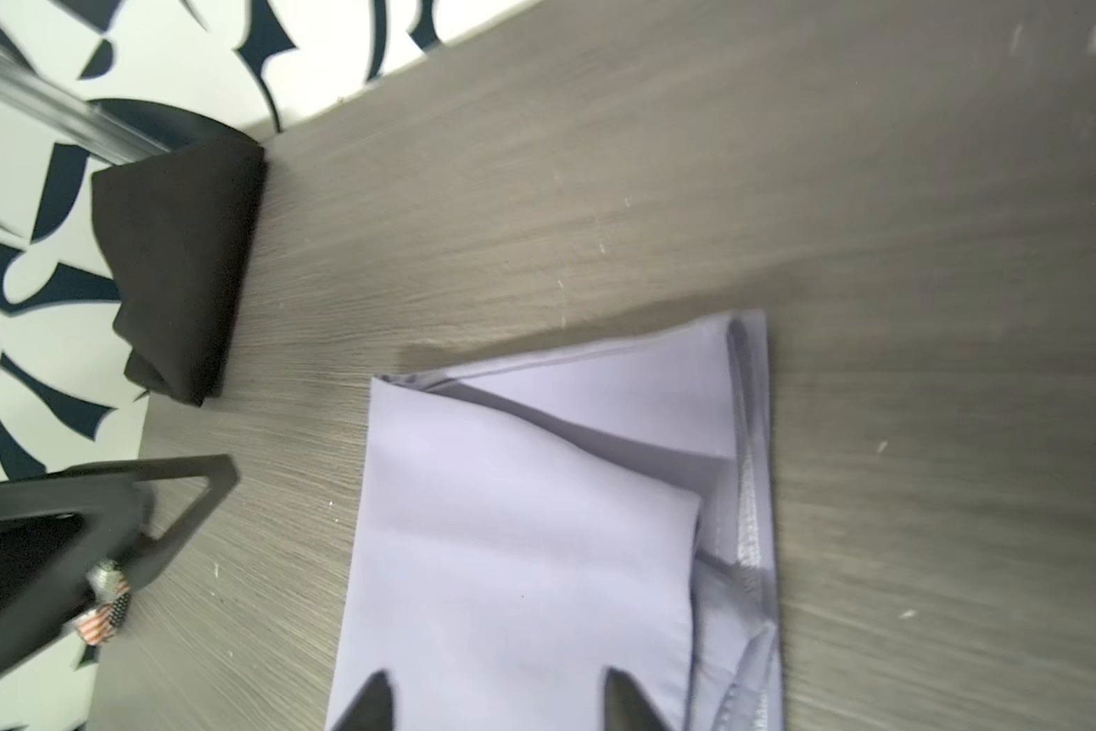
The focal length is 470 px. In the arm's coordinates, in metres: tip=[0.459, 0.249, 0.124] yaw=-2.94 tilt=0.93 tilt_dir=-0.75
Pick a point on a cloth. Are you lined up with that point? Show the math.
Cloth: at (565, 532)
Going straight down, the gripper lands at: (658, 632)
Offset right in the image ≈ -0.034 m
Offset up in the image ≈ 0.033 m
Image right, in the arm's axes = (cos(yaw), sin(yaw)) = (cos(-2.94), sin(-2.94)) = (-0.980, -0.200)
Image up, in the arm's axes = (-sin(yaw), cos(yaw)) = (0.200, -0.980)
Move = offset right × image right + offset up × image up = -0.034 × (-0.980, -0.200) + 0.033 × (0.200, -0.980) = (0.040, -0.026) m
Goal = tip + move = (0.459, 0.249) + (0.040, -0.026) = (0.499, 0.223) m
Length of the move = √(0.040² + (-0.026)²) = 0.048 m
Lined up (within 0.02 m)? 0.048 ≥ 0.02, so no
